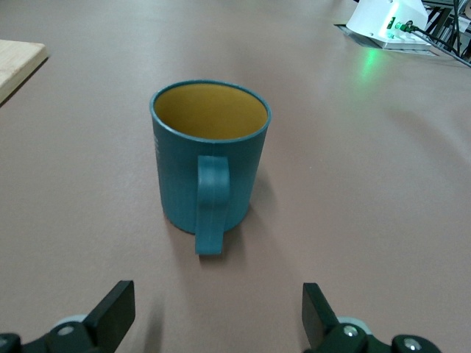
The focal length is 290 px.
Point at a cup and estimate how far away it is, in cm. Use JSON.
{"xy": [210, 123], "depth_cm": 22.8}
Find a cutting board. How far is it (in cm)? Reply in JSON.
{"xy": [20, 56], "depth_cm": 37.9}
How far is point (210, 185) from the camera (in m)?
0.16
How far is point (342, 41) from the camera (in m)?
0.71
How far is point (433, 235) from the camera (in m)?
0.25
